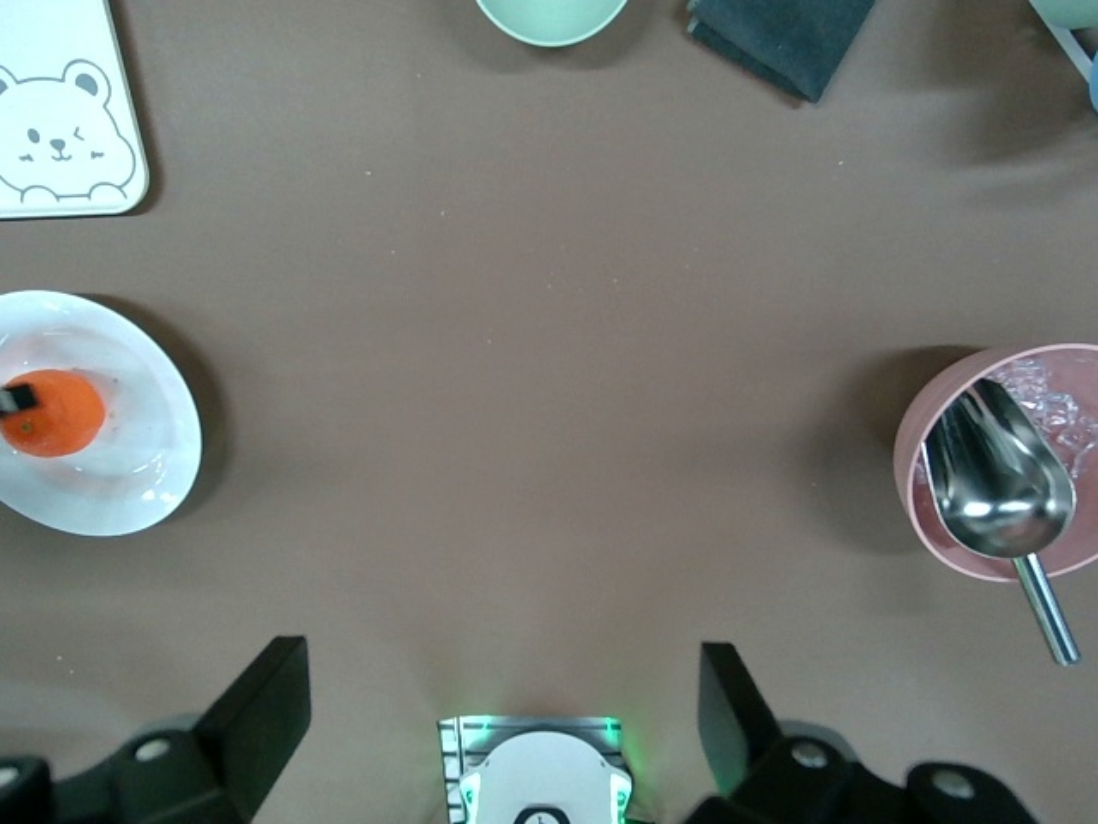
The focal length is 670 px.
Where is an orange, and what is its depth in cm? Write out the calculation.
Location: (60, 416)
Opposite edges: (46, 458), (62, 372)
Size in the image = √((62 − 46)² + (458 − 372)²) = 87 px
Physical size ≈ 7.3 cm
Distance = focal length × physical size / size in the image = 670 × 7.3 / 87 = 56.2 cm
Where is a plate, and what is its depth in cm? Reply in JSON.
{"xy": [129, 472], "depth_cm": 61.4}
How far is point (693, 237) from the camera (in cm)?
53.9
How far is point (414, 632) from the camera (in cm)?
67.7
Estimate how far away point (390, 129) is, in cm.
51.6
